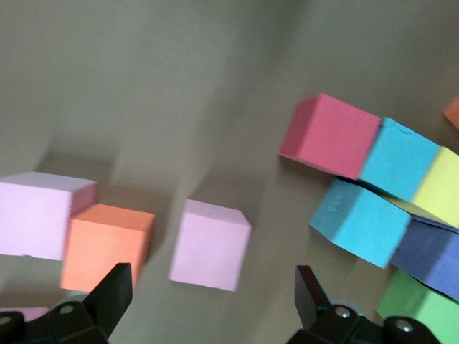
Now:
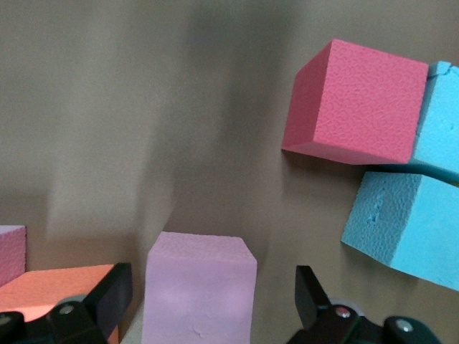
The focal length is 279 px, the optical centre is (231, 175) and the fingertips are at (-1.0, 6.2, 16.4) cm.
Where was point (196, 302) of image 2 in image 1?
[208, 244]
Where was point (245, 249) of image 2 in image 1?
[243, 218]
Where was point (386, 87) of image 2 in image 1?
[349, 129]
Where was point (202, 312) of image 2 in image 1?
[211, 251]
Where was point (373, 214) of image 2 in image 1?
[331, 208]
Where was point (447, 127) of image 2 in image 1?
[384, 161]
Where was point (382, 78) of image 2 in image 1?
[348, 123]
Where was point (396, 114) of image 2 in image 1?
[354, 147]
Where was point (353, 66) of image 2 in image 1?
[331, 112]
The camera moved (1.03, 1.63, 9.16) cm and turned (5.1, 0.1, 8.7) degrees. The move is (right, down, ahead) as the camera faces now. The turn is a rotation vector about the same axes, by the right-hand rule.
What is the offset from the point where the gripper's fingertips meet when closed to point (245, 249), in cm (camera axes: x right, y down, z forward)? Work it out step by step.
Same point in image 1: (243, 218)
Lens distortion: small
With the camera's turn undone = (243, 218) rotated by (-5.1, -0.1, -8.7) degrees = (251, 241)
Parallax in y = 241 - 249 = -8 px, too small to triangulate
Depth by eye: about 17.9 cm
Right of the camera = (x - centre x) * depth / focal length = (245 - 231) * 17.9 / 279 = 0.9 cm
Down from the camera = (y - centre y) * depth / focal length = (249 - 175) * 17.9 / 279 = 4.7 cm
Offset = (right, down, depth) - fingertips = (0.9, 4.7, 17.9) - (-1.0, 6.2, 16.4) = (1.9, -1.5, 1.5) cm
Between the fingers? no
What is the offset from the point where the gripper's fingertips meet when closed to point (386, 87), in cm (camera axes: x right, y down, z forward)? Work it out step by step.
Same point in image 1: (349, 129)
Lens distortion: small
With the camera's turn undone = (349, 129) rotated by (-5.1, -0.1, -8.7) degrees = (341, 137)
Parallax in y = 137 - 87 = 50 px
Pixels from centre = 137 - 175 = -38 px
Depth = (focal length * move down - pixels from centre * move ahead) / parallax = (279 * 1.63 - (-38) * 9.16) / 50 = (454.77 - (-348.08)) / 50 = 802.85 / 50 = 16.1 cm
Right of the camera = (x - centre x) * depth / focal length = (386 - 231) * 16.1 / 279 = 8.9 cm
Down from the camera = (y - centre y) * depth / focal length = (87 - 175) * 16.1 / 279 = -5.1 cm
Offset = (right, down, depth) - fingertips = (8.9, -5.1, 16.1) - (-1.0, 6.2, 16.4) = (9.9, -11.3, -0.3) cm
Between the fingers? no
